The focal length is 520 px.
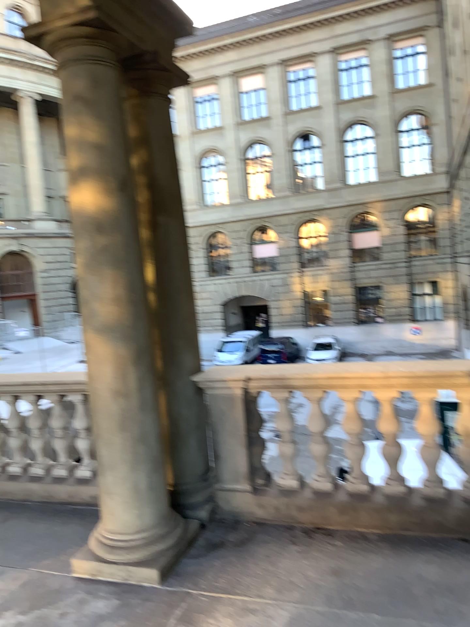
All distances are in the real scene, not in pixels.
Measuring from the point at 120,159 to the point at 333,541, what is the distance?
258cm

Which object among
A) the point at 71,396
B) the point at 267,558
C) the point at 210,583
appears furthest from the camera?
the point at 71,396

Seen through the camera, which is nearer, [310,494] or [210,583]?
[210,583]

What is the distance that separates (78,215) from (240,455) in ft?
6.14

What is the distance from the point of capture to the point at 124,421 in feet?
9.75

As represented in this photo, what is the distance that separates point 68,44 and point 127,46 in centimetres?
36

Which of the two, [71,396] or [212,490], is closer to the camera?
[212,490]

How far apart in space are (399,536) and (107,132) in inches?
115

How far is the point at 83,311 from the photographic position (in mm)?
2979

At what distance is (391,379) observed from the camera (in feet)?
10.3

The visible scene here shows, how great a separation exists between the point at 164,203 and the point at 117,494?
1887 mm

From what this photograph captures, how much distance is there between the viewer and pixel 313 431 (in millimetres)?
3406

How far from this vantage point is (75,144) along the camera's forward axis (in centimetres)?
291

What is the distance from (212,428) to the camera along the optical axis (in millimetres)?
3580

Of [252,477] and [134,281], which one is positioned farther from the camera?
[252,477]

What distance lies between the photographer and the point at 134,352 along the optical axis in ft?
9.82

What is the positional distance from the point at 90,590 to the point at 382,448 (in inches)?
74.5

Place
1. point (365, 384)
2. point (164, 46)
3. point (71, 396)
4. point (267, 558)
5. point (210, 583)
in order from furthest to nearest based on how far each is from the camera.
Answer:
point (71, 396) > point (164, 46) > point (365, 384) > point (267, 558) > point (210, 583)

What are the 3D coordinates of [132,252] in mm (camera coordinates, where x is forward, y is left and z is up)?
(3000, 588, 314)

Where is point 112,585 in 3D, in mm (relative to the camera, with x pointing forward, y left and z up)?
(2859, 669, -1535)

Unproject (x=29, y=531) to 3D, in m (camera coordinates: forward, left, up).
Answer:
(3.61, 1.42, -1.56)

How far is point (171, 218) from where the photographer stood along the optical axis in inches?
140

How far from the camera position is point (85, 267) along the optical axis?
294 centimetres
